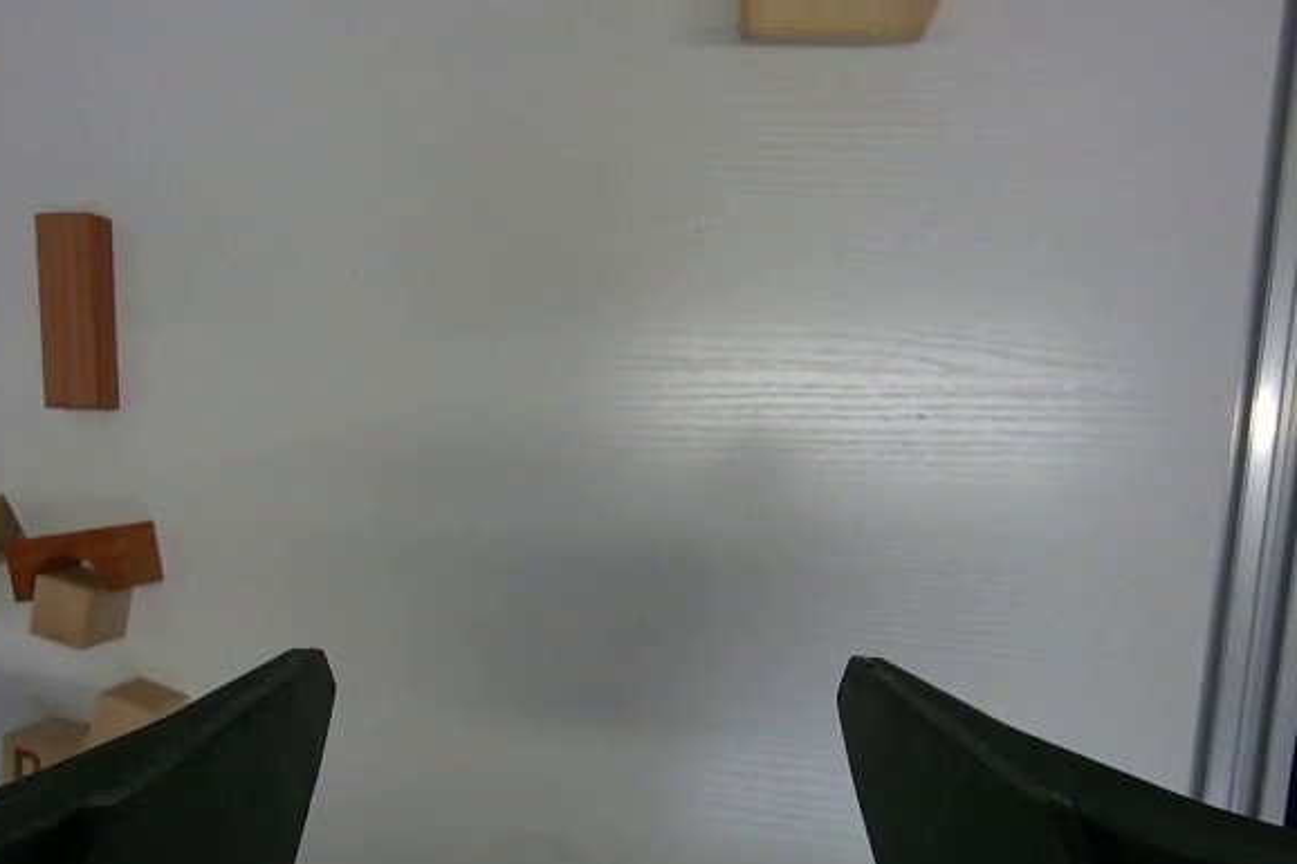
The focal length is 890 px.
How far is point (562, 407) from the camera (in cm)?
38.6
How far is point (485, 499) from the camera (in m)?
0.40
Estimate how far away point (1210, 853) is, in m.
0.07
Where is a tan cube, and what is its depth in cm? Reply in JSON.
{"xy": [77, 616], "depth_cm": 40.8}
